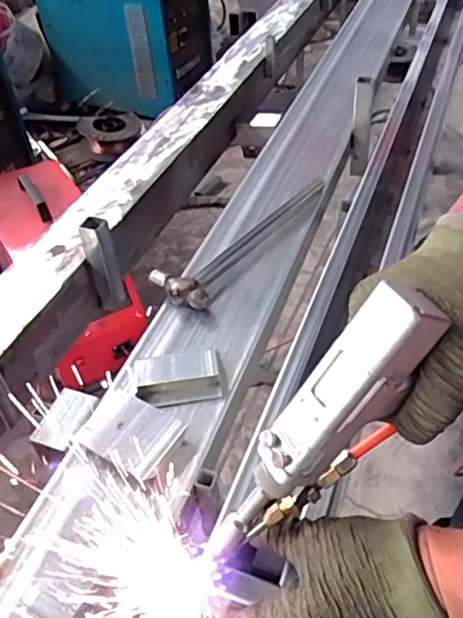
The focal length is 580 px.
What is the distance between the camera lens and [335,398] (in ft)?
1.074

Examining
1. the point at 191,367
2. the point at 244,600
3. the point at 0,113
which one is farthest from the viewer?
the point at 0,113

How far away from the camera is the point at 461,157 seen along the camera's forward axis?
7.463 ft

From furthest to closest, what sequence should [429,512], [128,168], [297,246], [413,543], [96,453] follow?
1. [429,512]
2. [128,168]
3. [297,246]
4. [96,453]
5. [413,543]

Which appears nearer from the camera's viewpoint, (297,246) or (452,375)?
(452,375)

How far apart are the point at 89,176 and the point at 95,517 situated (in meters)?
1.980

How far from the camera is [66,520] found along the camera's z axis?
579mm

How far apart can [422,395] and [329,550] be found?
0.402ft

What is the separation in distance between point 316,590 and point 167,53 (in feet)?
7.275

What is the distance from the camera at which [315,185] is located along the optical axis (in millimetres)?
959

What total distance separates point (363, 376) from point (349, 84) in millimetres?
1115

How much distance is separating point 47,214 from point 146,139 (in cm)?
61.0

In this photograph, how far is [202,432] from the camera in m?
0.651

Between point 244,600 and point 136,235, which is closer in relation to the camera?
point 244,600

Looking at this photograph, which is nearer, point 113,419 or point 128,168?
point 113,419

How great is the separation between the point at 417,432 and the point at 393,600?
0.343 ft

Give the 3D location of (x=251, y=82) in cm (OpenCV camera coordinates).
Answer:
(4.5, -48.9, 124.9)

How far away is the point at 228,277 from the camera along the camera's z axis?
32.92 inches

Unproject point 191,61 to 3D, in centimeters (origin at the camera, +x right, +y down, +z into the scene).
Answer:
(-16.9, -106.0, 248.3)

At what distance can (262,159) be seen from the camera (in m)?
1.053

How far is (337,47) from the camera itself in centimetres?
139.7

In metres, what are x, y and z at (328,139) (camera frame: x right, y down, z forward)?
(0.183, -0.321, 1.091)

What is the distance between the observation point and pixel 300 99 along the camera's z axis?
1.224m
